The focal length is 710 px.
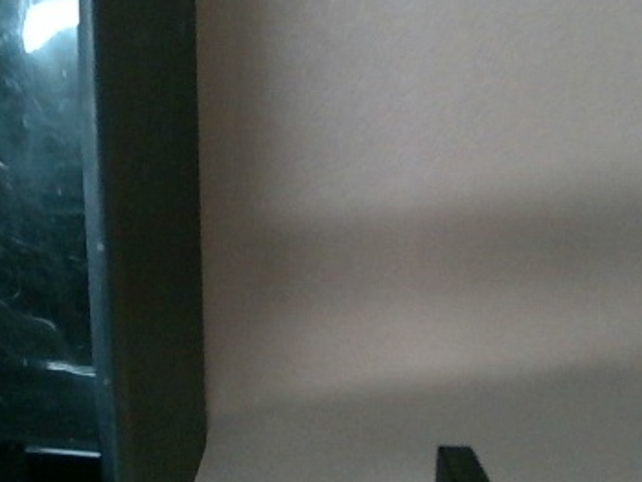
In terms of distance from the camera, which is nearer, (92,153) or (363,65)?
(92,153)

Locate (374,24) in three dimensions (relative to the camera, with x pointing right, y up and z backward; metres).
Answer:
(0.016, 0.067, -0.219)

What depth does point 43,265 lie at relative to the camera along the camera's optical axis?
0.766 ft

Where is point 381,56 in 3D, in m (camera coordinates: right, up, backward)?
(0.019, 0.058, -0.220)

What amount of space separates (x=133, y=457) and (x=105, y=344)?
27 mm

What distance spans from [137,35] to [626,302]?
0.545 feet

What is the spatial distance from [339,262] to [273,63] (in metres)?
0.07

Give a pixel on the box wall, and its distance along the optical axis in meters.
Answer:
(142, 186), 0.154 meters

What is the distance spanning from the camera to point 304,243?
23.2 centimetres

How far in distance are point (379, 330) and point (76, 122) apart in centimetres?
11.9

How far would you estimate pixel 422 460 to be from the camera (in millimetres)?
240

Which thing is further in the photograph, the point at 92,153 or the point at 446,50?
the point at 446,50

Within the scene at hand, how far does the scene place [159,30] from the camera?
0.553ft

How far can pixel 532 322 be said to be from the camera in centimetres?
22.9

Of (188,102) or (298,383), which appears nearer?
(188,102)

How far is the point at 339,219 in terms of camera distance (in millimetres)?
230

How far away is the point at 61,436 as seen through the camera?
0.24 meters

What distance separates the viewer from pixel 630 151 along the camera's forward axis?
21.8 centimetres
